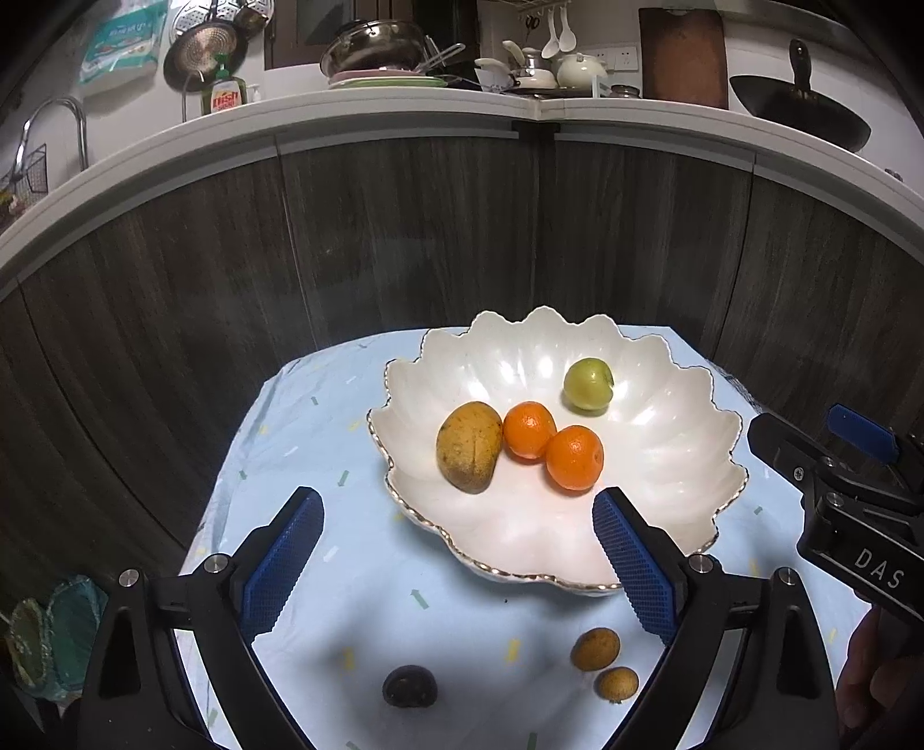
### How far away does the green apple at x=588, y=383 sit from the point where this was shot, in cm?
29.2

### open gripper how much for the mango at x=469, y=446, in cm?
4.8

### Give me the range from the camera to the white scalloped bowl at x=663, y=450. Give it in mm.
267

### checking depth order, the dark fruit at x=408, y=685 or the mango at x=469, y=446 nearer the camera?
dark fruit

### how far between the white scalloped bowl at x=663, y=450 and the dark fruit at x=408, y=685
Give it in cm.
26.2

